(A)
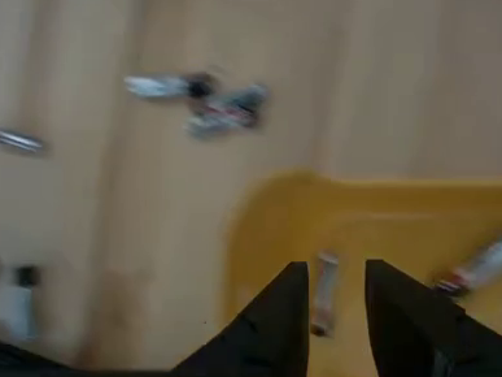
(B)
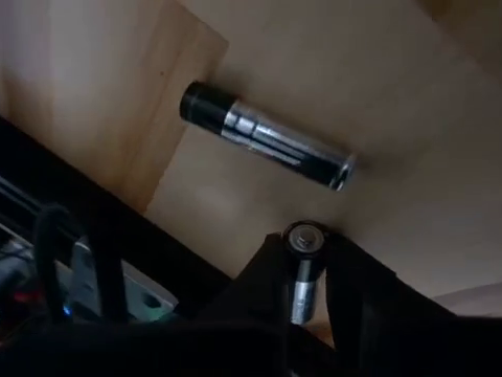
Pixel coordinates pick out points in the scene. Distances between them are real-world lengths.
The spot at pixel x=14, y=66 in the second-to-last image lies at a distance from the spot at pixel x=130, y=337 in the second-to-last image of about 20.5 centimeters.
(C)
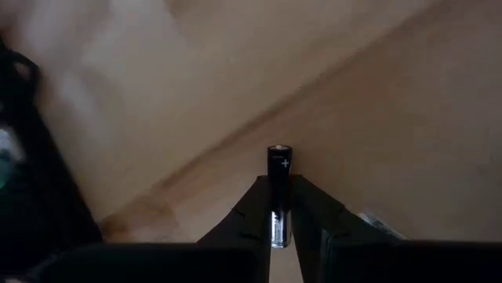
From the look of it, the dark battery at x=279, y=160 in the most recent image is 10.5 centimeters from the camera.
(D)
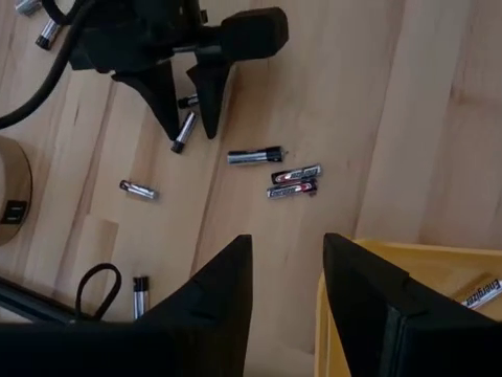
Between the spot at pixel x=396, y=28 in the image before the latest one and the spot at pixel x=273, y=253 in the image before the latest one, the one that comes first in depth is the spot at pixel x=396, y=28 in the image before the latest one.
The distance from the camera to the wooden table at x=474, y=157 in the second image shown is 5.8 centimeters.
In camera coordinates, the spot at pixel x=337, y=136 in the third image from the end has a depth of 6.8 centimeters.
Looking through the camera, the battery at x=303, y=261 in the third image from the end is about 9.1 centimeters away.
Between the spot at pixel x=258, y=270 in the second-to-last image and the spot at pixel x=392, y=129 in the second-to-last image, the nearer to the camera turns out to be the spot at pixel x=258, y=270 in the second-to-last image.
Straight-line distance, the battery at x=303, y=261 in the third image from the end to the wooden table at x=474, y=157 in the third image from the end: 4.9 centimeters.
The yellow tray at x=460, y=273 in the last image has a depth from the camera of 24.8 centimeters.
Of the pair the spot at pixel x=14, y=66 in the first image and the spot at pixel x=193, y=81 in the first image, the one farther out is the spot at pixel x=14, y=66 in the first image.
